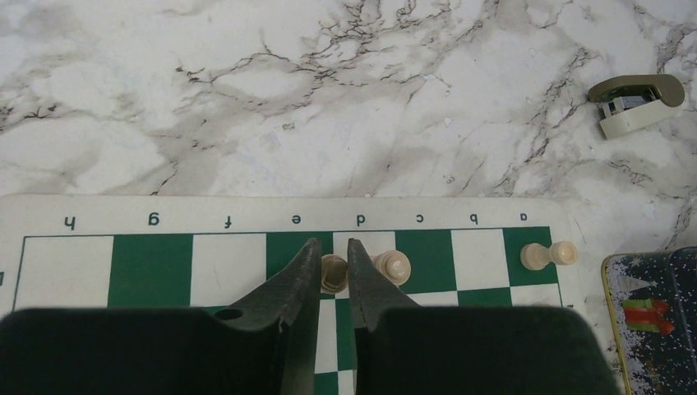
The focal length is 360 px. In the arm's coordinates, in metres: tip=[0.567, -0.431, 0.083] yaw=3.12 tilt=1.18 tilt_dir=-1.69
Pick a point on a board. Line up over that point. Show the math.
Board: at (108, 251)
Going straight down, the gripper lands at: (315, 262)
Offset right in the picture ≈ -0.103 m
Offset up in the picture ≈ 0.002 m
Picture right, in the arm's axes = (cos(yaw), sin(yaw)) = (cos(3.12), sin(3.12)) = (-1.000, 0.022)
Picture up, in the arm's axes = (-sin(yaw), cos(yaw)) = (-0.022, -1.000)
Move = offset right × picture right + offset up × picture up = -0.103 × (-1.000, 0.022) + 0.002 × (-0.022, -1.000) = (0.103, -0.004) m
Target = tip + move = (0.567, -0.431) + (0.103, -0.004) = (0.670, -0.435) m
Distance to move = √(0.103² + (-0.004)²) = 0.103 m
Lined up before moving (within 0.02 m)? 0.103 ≥ 0.02, so no
